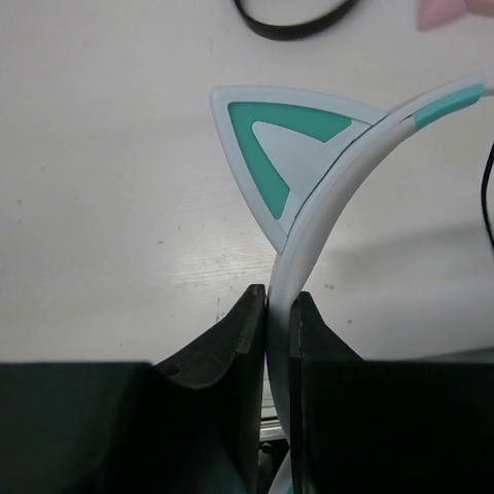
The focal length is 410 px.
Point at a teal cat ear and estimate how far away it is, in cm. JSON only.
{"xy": [283, 136], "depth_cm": 12.2}
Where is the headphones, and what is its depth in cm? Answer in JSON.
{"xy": [302, 149], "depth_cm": 12.2}
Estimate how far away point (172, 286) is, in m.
0.436
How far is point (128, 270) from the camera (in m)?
0.444
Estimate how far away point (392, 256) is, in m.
0.408
